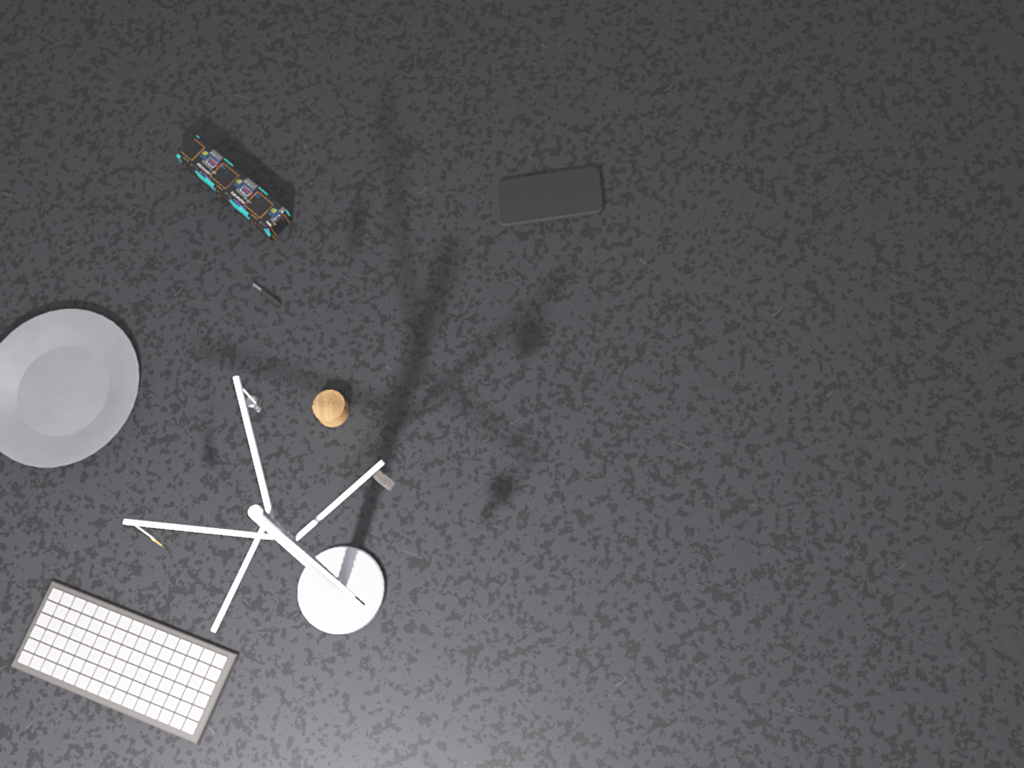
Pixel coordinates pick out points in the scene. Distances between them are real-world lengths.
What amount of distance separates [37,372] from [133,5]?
63.8 cm

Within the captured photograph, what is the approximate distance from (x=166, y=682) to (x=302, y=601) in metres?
0.21

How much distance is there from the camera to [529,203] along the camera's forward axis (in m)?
2.47

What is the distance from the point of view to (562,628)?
2.25m

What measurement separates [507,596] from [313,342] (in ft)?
1.59

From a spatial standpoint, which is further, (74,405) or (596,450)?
(74,405)

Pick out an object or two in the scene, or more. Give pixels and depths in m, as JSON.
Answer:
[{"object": "plate", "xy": [64, 387], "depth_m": 2.490}, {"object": "box", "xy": [235, 188], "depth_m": 2.523}]

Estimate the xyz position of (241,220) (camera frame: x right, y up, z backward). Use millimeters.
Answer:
(-410, 248, -2546)

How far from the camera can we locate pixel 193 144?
2562 millimetres

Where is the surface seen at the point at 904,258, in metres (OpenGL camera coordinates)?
(0.550, 0.176, -2.354)

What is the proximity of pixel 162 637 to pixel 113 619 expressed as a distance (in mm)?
79

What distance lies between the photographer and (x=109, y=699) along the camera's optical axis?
7.550 feet

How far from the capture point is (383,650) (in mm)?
2278

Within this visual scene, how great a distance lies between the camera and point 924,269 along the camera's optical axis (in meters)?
2.34

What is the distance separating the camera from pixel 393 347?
243.2cm

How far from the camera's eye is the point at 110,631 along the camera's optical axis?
233.2 centimetres
